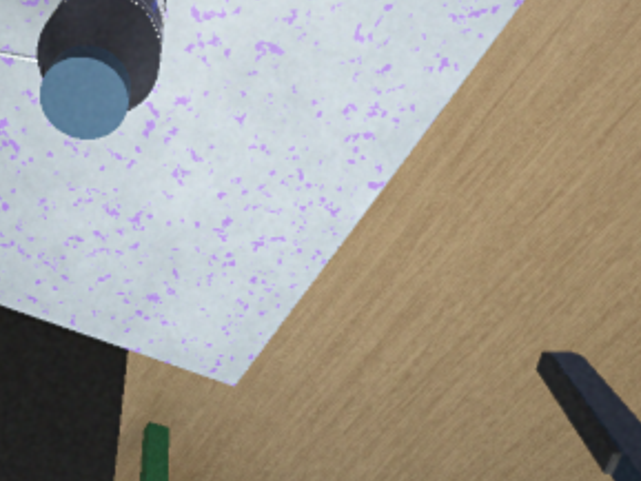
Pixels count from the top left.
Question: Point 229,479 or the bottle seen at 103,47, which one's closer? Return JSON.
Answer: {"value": "bottle seen at 103,47"}

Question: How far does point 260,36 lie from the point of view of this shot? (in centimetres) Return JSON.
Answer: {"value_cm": 33.2}

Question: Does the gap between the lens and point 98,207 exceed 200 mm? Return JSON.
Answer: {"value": true}

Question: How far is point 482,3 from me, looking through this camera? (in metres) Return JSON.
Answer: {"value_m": 0.347}

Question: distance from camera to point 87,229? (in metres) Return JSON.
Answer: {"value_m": 0.380}

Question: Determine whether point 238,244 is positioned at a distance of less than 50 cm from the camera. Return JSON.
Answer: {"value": true}

